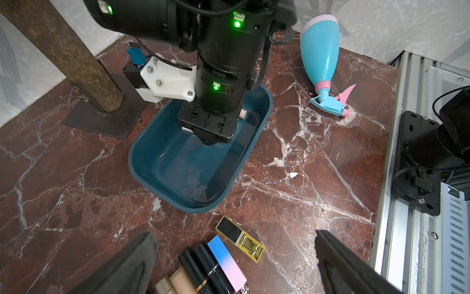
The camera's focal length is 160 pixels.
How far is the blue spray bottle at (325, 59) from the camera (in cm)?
33.3
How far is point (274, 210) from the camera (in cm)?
28.2
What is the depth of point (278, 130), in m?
0.348
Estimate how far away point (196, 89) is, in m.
0.183
